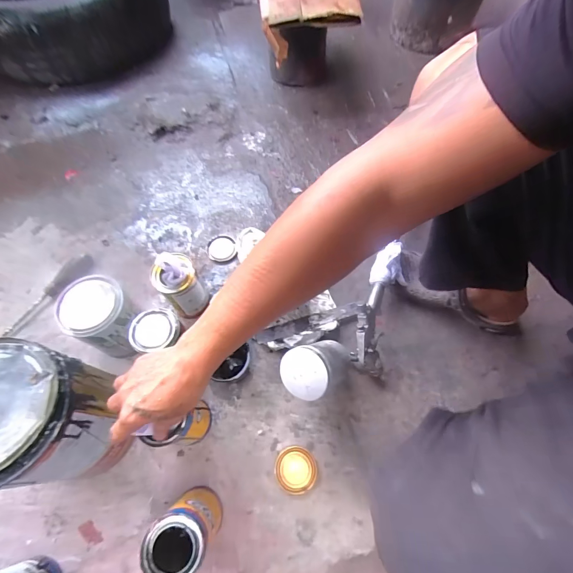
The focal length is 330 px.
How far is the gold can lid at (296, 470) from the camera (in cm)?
52.3
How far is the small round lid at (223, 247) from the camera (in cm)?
70.3
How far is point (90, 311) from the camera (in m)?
0.528
